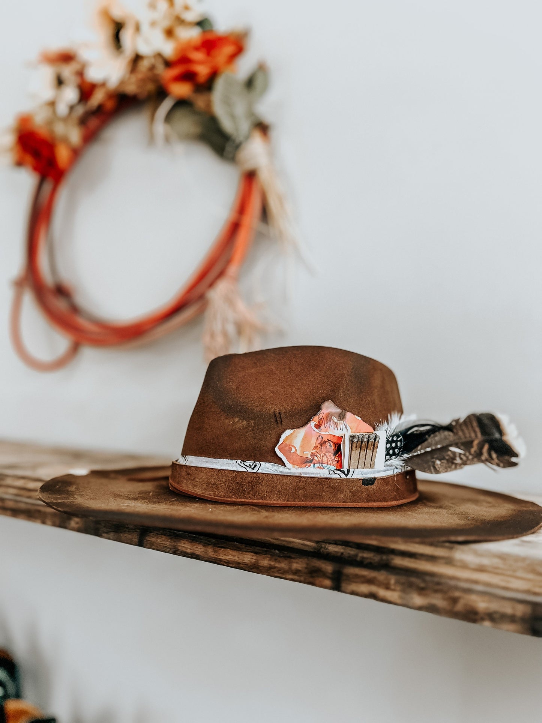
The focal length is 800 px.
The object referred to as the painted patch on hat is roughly 74 mm long.
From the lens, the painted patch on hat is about 570 mm away.
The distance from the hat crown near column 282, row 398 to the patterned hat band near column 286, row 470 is 52 mm.
